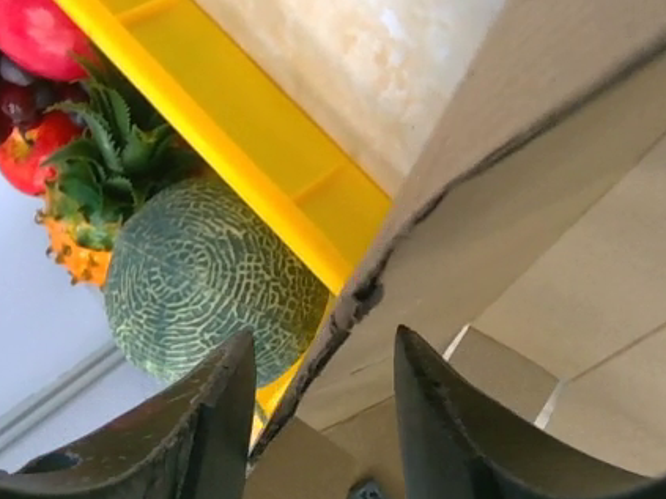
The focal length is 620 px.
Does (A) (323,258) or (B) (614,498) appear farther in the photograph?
(A) (323,258)

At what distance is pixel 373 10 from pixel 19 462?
2.638 feet

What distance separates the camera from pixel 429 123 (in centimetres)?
25.9

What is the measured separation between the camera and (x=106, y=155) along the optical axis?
0.344 metres

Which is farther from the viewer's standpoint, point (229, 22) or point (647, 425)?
point (229, 22)

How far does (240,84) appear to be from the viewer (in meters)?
0.302

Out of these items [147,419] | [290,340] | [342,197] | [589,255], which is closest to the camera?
[147,419]

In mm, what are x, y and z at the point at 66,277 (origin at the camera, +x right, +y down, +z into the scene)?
(-322, 34, 749)

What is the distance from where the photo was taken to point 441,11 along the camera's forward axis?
0.738 feet

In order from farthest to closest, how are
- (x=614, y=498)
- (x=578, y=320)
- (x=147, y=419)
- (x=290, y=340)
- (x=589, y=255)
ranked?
(x=290, y=340)
(x=578, y=320)
(x=589, y=255)
(x=147, y=419)
(x=614, y=498)

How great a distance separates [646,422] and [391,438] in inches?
4.46

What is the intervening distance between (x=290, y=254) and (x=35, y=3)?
179 mm

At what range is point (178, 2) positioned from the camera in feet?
1.039

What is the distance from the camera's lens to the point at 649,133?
0.189 metres

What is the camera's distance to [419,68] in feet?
0.812

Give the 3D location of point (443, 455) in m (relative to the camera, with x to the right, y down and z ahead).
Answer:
(0.016, 0.029, 0.086)

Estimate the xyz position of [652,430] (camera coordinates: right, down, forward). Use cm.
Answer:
(14.1, 8.0, 26.7)

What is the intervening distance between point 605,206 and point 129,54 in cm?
21.3

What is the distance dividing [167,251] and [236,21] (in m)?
0.121

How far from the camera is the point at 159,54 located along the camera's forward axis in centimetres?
28.6

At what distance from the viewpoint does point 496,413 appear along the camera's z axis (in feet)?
0.307

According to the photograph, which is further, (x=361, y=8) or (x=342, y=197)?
(x=342, y=197)

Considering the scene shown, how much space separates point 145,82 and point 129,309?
0.108 m
